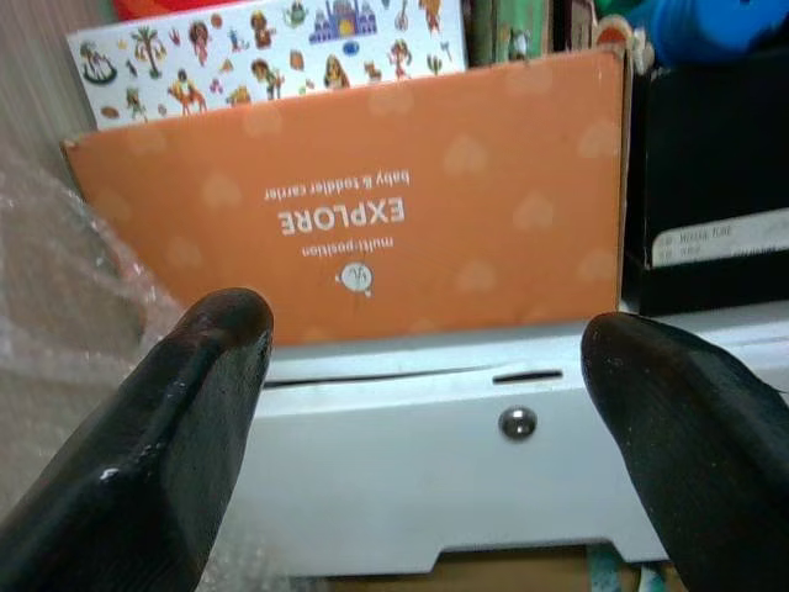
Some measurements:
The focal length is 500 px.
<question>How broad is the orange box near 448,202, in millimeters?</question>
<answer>I'd put it at 131 mm.</answer>
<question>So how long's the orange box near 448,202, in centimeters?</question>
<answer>Probably 24.7 cm.</answer>
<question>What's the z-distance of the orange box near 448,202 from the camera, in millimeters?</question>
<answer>Estimated at 248 mm.</answer>
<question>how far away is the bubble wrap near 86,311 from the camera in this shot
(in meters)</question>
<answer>0.223 m, roughly.</answer>
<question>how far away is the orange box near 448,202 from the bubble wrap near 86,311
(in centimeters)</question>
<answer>Close to 17.5 cm.</answer>
